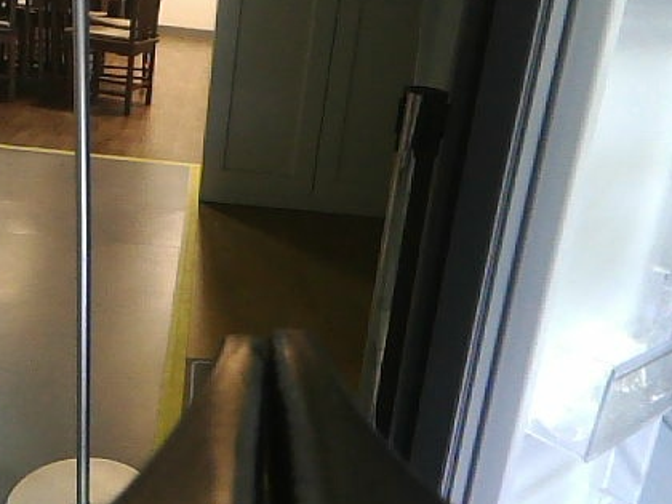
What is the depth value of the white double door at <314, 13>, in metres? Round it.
3.2
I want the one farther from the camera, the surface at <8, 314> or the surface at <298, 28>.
surface at <298, 28>
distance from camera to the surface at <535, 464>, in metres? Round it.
0.7
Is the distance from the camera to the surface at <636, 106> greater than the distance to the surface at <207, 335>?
No.
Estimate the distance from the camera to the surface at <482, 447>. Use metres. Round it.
0.7
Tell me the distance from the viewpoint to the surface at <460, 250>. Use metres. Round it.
0.6
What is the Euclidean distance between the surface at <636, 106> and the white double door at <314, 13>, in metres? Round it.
2.7
